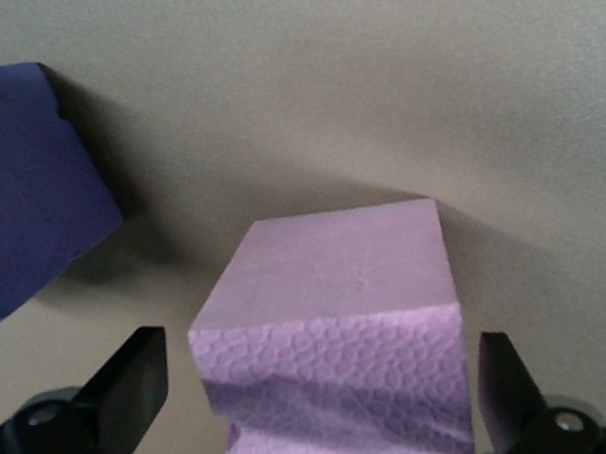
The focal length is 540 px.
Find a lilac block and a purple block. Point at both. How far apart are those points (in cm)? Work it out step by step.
Lilac block: pixel (327, 334), depth ≈ 11.4 cm
Purple block: pixel (4, 172), depth ≈ 14.0 cm
Offset in the image plane ≈ 9.3 cm
Depth offset = 14.0 - 11.4 = 2.6 cm
Straight-line distance = sqrt(offset in the image plane^2 + depth offset^2) = sqrt(9.3^2 + 2.6^2) = 9.7 cm
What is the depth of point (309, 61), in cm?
16.1
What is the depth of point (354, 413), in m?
0.119
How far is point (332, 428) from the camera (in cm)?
12.1
